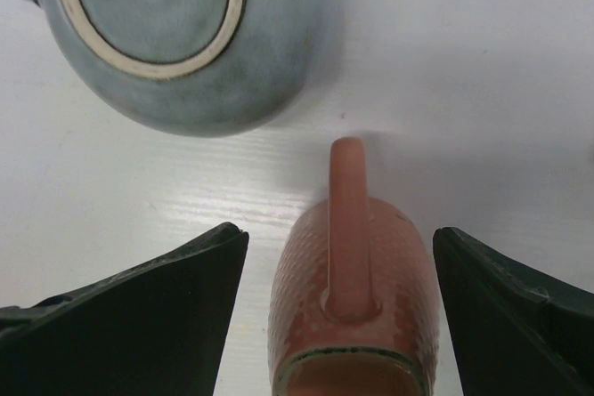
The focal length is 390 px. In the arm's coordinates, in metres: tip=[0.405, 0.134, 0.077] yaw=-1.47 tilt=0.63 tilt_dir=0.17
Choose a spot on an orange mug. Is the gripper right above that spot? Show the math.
Orange mug: pixel (352, 343)
Spot straight below the gripper: (338, 227)
Offset right in the picture ≈ 0.007 m
Offset up in the picture ≈ -0.022 m
Picture right, in the arm's axes = (cos(yaw), sin(yaw)) = (cos(-1.47), sin(-1.47)) = (0.101, -0.995)
Picture up, in the arm's axes = (-sin(yaw), cos(yaw)) = (0.995, 0.101)
Move = offset right · picture right + offset up · picture up = 0.007 · (0.101, -0.995) + (-0.022) · (0.995, 0.101) = (-0.021, -0.009) m
Target = tip + move = (0.405, 0.134) + (-0.021, -0.009) = (0.384, 0.125) m
Distance to move = √((-0.021)² + (-0.009)²) = 0.023 m
Lined up (within 0.02 m)? 0.023 ≥ 0.02, so no
